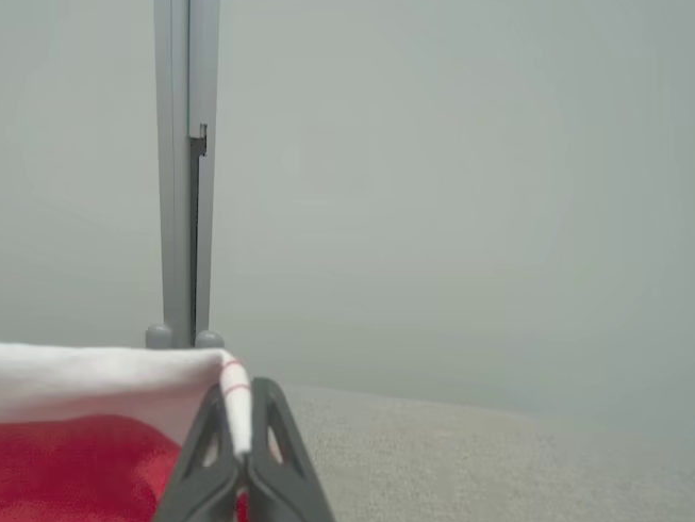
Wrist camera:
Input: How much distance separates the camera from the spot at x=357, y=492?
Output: 11.1 in
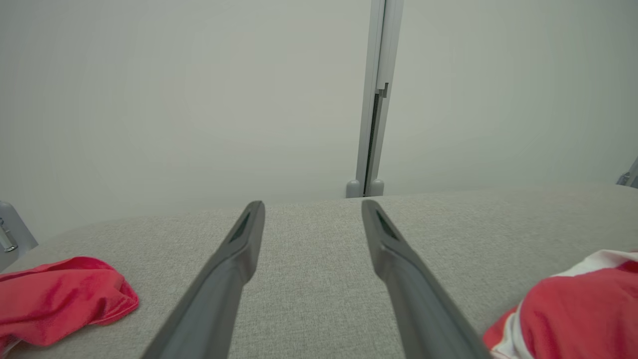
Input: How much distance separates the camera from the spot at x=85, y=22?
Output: 18.1 in
